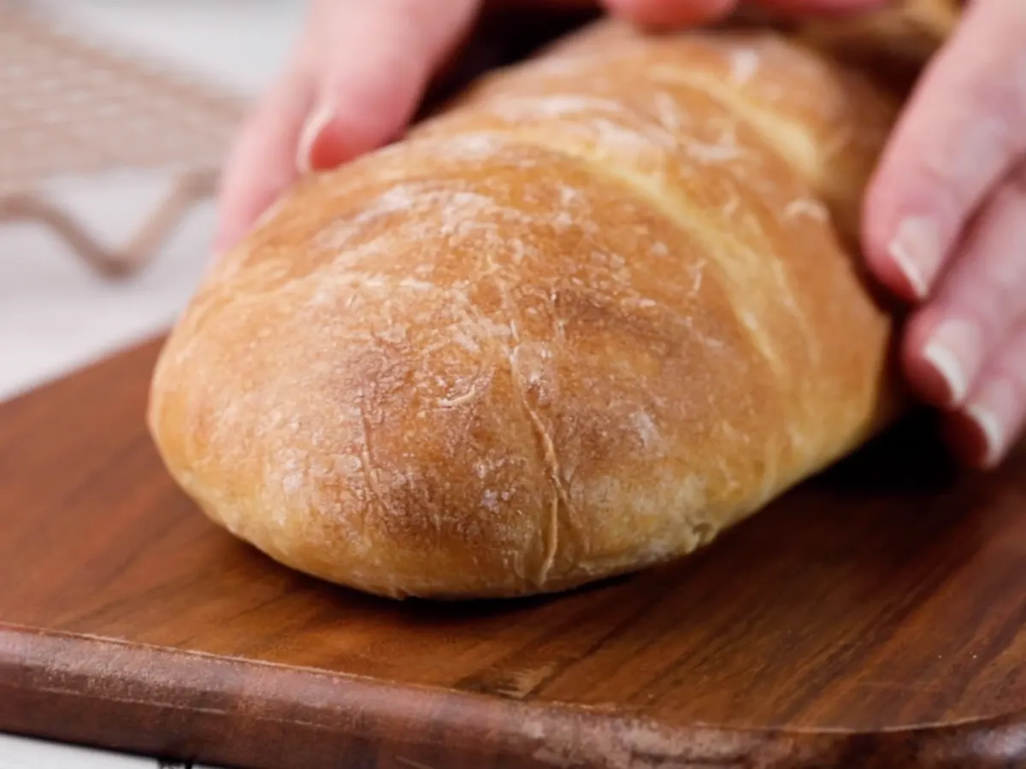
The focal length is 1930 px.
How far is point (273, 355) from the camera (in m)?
0.319
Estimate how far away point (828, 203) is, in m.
0.371
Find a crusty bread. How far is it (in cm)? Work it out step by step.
Pixel: (544, 324)
Opposite edges: (179, 483), (893, 119)
Span in the image = sqrt((893 - 179)^2 + (483 - 119)^2) = 801 px
True span: about 13.5 cm
Distance from the camera = focal length * true span / span in the image = 1930 * 13.5 / 801 = 32.5 cm
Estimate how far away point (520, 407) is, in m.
0.309
